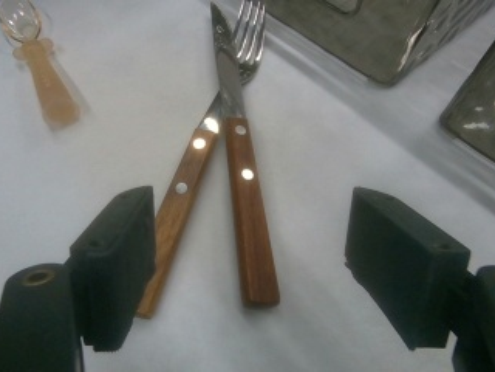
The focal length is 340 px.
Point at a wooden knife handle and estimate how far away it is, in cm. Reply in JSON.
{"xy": [259, 281], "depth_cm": 14.2}
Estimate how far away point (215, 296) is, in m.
0.151
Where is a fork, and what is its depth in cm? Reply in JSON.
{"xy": [178, 200], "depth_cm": 16.2}
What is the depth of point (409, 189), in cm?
16.8
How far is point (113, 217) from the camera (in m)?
0.080
